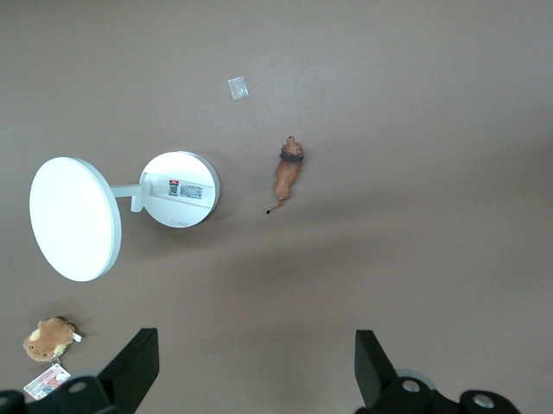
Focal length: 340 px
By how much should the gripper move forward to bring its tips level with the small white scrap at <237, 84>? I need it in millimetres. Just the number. 361
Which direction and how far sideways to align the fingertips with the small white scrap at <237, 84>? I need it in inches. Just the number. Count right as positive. -2.1
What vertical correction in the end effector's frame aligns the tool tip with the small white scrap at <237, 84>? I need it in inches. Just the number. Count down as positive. -8.8
